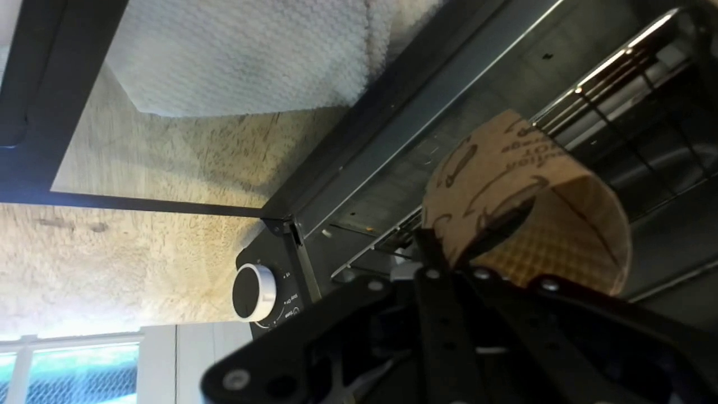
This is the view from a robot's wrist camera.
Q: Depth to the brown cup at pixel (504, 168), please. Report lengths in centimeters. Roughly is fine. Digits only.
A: 14
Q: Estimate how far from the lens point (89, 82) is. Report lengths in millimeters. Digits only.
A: 164
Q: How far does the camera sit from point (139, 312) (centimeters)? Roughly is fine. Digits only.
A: 43
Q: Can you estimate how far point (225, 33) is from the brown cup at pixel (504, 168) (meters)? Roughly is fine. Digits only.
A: 0.15
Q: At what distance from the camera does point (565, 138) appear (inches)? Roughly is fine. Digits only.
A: 11
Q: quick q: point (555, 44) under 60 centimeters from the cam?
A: Yes
